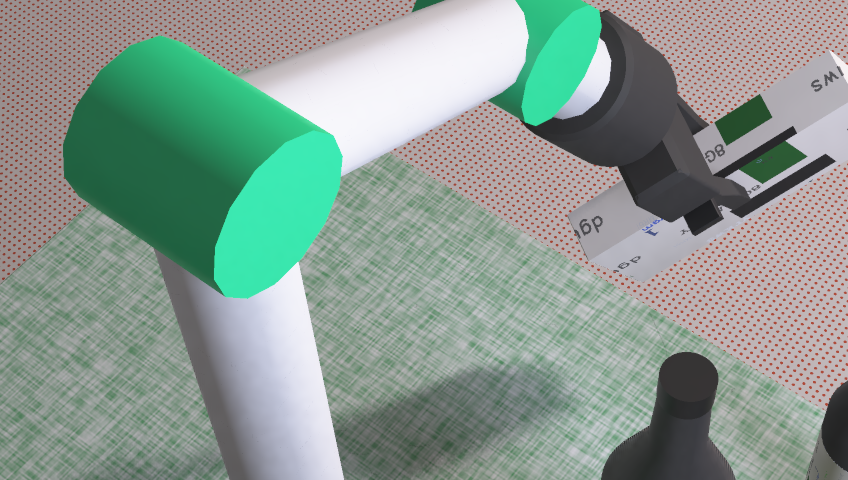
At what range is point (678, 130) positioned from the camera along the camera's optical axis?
0.973 metres

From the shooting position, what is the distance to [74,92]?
2449 millimetres

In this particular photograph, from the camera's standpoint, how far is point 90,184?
0.592 metres

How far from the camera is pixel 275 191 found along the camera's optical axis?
577 millimetres

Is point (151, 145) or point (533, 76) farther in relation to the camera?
point (533, 76)

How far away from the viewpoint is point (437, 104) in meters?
0.725

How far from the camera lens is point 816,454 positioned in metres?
1.096

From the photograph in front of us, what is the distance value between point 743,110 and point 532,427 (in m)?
0.286

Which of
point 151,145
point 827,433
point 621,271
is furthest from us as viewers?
point 621,271

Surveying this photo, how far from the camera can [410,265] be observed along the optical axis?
4.292 ft

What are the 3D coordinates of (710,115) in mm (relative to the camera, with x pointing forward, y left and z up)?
(2396, -391, 170)

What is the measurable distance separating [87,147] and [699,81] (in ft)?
6.307

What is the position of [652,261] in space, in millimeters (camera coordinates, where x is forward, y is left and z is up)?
(1145, -149, -14)

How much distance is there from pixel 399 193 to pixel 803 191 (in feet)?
3.592

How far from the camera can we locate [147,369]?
1258 millimetres

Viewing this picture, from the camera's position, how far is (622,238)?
1093 mm

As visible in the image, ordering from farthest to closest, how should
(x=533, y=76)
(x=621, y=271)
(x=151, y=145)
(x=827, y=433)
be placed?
1. (x=621, y=271)
2. (x=827, y=433)
3. (x=533, y=76)
4. (x=151, y=145)

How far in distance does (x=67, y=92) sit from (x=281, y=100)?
74.57 inches

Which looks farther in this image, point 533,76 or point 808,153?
point 808,153

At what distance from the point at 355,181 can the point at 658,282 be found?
3.105ft

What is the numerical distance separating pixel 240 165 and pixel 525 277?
0.751 m

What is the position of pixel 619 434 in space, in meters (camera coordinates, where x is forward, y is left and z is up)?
(1.217, -0.135, -0.135)
